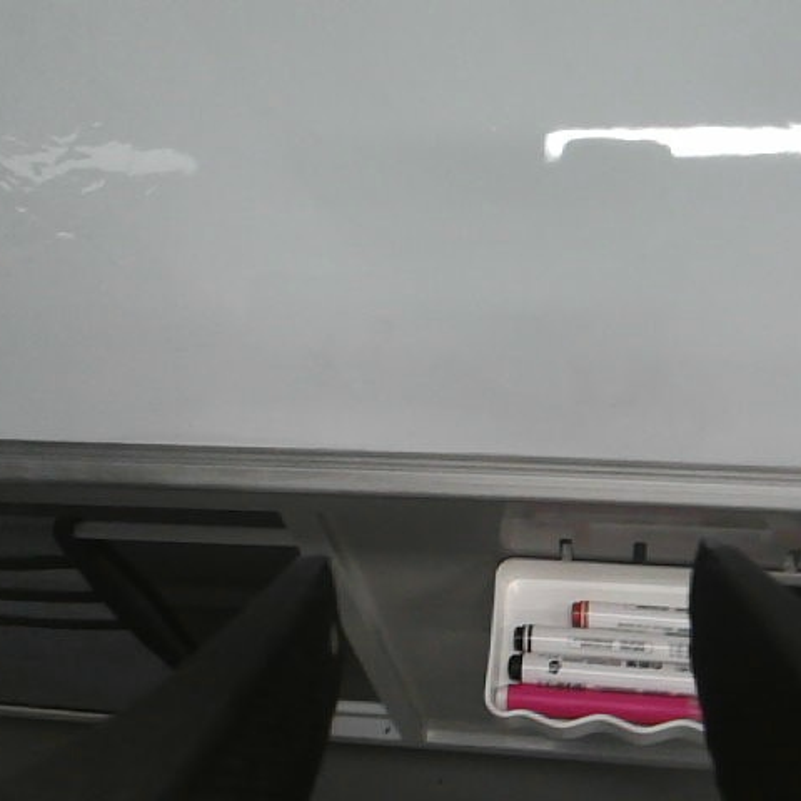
[request] How far is the white marker near [588, 613] from the tool's pointing line, up or down, in the wrist camera image?
[A] down 8 inches
[B] up 8 inches
[reply] [A]
[request] depth from camera for the white marker near [588, 613]
[A] 17 inches
[B] 8 inches
[C] 4 inches
[reply] [A]
